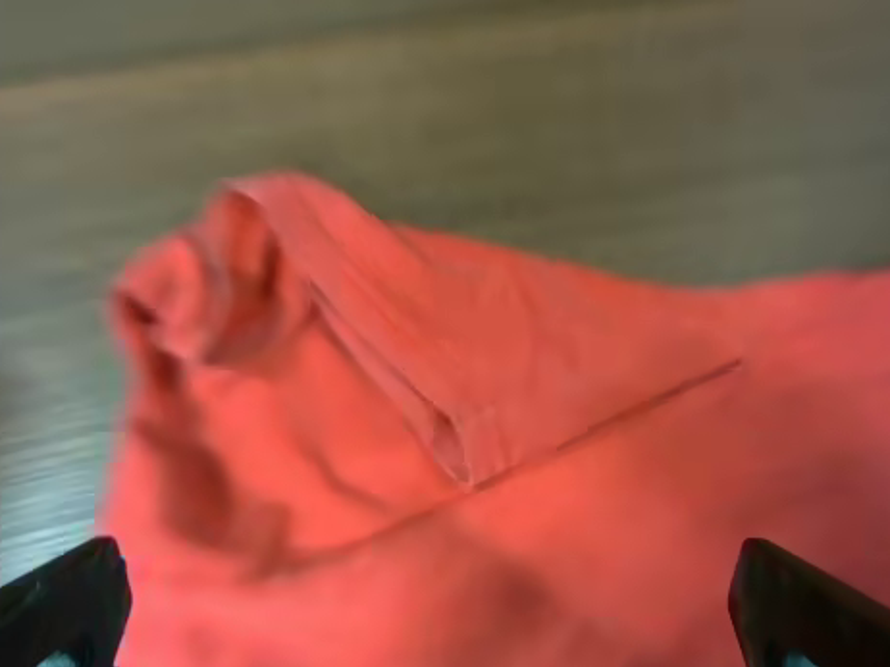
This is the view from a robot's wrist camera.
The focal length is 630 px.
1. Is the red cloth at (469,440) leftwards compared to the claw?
no
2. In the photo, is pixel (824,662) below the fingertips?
yes
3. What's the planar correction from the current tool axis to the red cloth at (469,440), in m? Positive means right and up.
(0.01, -0.05)
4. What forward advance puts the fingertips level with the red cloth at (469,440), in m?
0.11
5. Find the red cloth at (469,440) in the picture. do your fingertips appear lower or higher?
lower
